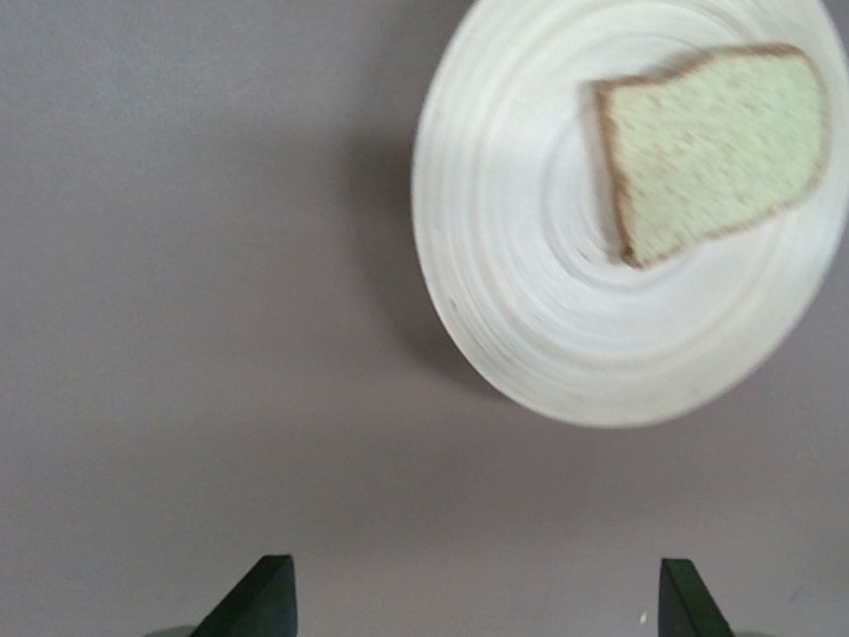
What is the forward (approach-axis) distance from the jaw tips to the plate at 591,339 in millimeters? 275 mm.
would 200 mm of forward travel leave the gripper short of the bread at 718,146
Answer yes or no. Yes
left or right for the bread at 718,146 That's right.
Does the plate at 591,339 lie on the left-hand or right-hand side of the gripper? Going by the photo, right.
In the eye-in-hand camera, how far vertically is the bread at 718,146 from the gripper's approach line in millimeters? About 179 mm up.
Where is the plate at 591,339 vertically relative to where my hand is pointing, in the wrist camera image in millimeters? Should be 54 mm up.
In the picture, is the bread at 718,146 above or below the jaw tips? In the picture, the bread at 718,146 is above the jaw tips.
